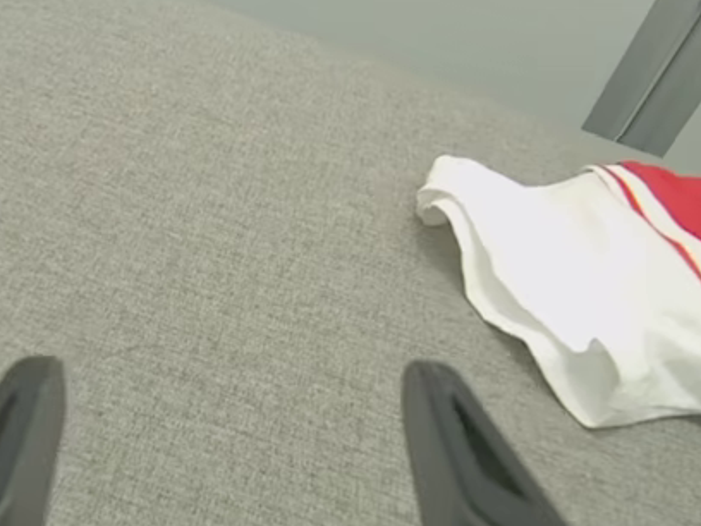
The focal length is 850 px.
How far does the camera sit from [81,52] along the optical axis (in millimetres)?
330

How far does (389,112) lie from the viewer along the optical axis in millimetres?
375

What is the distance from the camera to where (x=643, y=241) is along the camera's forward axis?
28.8 cm

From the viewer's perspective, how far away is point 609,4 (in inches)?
28.08

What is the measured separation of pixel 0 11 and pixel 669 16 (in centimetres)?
54.6

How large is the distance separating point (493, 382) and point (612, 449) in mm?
36

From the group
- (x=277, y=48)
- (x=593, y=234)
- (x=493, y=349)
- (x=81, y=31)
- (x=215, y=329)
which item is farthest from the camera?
(x=277, y=48)

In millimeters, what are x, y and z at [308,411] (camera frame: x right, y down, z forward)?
(-11, 38, 214)

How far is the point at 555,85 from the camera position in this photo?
0.752 meters

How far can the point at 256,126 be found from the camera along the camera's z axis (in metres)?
0.322

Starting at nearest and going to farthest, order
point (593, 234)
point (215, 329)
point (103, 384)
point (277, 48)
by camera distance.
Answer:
point (103, 384), point (215, 329), point (593, 234), point (277, 48)

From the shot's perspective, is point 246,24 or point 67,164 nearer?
point 67,164

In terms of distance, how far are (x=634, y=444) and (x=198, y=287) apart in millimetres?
131

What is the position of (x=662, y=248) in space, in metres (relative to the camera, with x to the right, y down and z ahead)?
(0.098, -0.004, 0.286)

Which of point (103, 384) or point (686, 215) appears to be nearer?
point (103, 384)

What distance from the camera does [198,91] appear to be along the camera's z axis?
13.06 inches

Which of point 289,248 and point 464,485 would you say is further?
point 289,248

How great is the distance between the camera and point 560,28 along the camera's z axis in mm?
725

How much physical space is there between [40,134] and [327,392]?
135 mm

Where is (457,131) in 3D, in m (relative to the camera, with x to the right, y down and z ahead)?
(0.045, -0.057, 0.383)

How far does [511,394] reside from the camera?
0.246 metres

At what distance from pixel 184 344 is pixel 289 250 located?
5.9 cm

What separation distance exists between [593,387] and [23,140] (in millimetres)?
193
